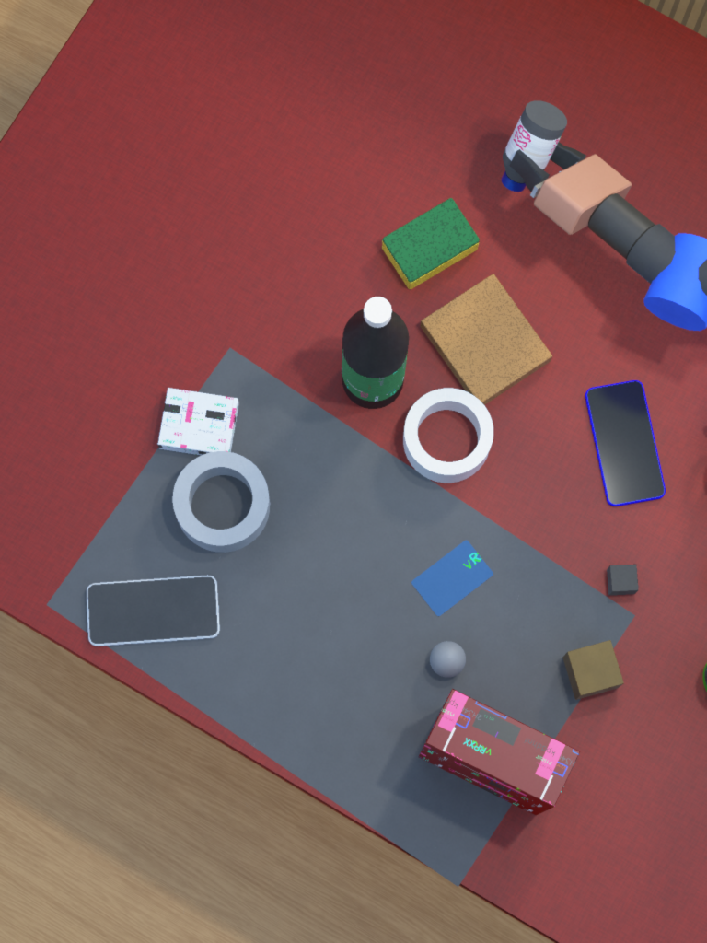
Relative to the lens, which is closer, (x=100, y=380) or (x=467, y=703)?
(x=467, y=703)

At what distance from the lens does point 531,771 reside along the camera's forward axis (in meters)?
2.254

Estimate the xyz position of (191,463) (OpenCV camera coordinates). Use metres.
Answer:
(-0.193, -0.009, 2.488)

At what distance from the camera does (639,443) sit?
8.330 ft

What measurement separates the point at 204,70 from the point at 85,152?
0.185 metres

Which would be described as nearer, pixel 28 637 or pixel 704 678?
pixel 704 678

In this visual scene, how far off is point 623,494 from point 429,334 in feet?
1.004

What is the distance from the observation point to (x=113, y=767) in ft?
10.527

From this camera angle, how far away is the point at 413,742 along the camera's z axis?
8.104 ft

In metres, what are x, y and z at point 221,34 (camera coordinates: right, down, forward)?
(-0.168, -0.556, 2.652)

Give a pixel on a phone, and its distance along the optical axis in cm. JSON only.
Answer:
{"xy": [625, 443], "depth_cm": 253.9}

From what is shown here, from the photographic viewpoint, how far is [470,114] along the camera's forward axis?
103.66 inches

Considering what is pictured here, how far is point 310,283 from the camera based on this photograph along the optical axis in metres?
2.586

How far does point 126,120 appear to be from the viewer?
2.628m

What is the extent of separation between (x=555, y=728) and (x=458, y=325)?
50.2cm

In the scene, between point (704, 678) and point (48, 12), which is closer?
point (704, 678)

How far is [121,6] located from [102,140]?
0.594ft

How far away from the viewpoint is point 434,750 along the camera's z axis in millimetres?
2288
